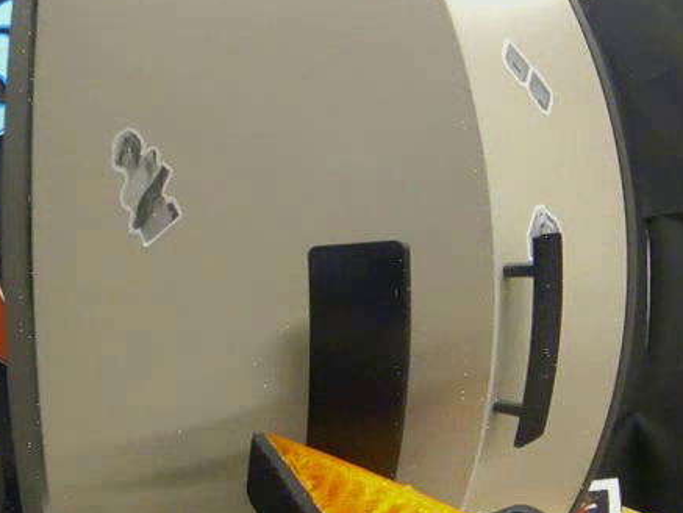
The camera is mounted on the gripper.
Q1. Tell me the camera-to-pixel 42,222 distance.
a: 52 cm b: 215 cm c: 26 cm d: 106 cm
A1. c

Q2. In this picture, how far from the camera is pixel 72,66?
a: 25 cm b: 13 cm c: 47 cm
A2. a

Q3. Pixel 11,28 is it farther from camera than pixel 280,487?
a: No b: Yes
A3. b

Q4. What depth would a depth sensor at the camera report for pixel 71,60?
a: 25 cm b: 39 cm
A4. a

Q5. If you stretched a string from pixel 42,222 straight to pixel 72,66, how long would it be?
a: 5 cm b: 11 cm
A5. b

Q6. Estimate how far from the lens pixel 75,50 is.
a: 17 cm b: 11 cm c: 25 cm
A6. c

